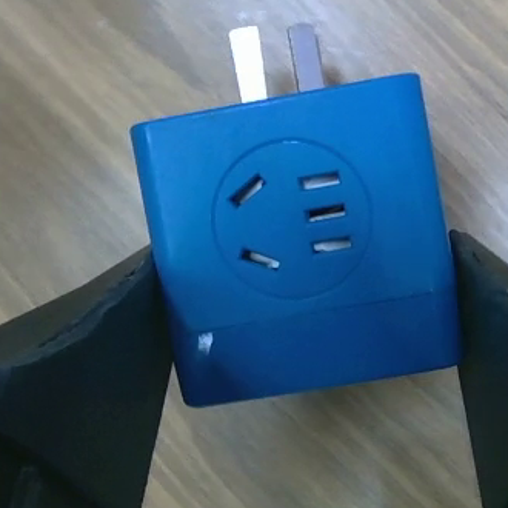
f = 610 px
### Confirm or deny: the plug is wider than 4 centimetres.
Yep

